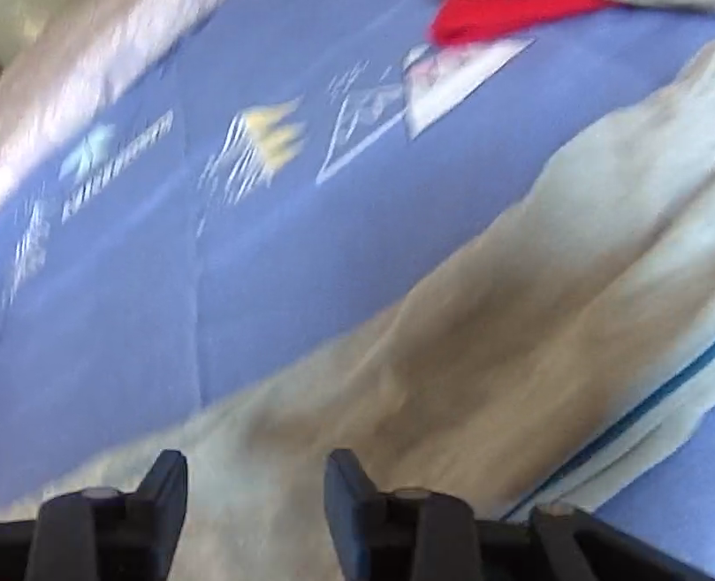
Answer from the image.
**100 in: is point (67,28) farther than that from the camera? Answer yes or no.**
No.

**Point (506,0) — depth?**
Around 36.4 cm.

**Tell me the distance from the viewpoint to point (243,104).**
Around 57.1 cm.

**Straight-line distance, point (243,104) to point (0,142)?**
Around 64.2 cm.

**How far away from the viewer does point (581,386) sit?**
Around 17.2 cm.

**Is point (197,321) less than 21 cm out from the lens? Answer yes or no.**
No.

